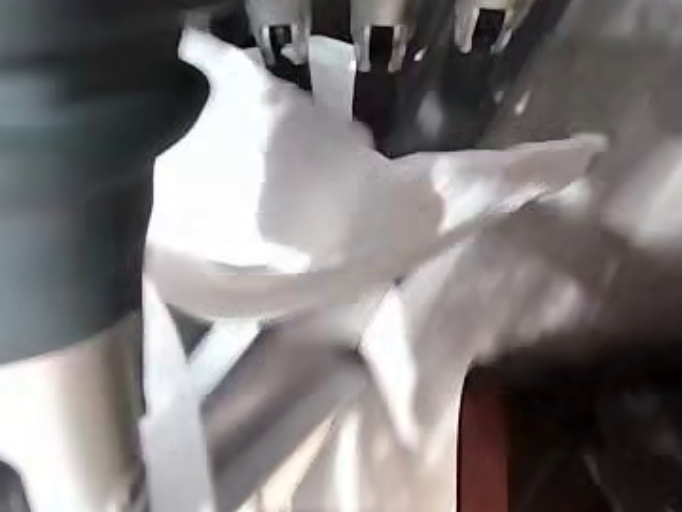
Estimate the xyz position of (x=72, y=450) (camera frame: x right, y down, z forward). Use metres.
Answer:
(-0.031, 0.023, 0.068)

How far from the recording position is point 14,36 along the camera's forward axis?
0.04 metres

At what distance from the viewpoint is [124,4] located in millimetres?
50

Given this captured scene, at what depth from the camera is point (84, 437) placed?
68mm

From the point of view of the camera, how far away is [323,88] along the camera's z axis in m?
0.15

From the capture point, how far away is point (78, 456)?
0.07 meters

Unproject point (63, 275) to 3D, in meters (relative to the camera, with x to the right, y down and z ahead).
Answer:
(-0.028, 0.002, 0.058)

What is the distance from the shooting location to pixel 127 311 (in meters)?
0.07

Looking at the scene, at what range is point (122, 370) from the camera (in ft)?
0.22

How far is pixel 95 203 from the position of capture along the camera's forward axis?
56 millimetres

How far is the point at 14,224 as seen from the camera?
0.05 meters
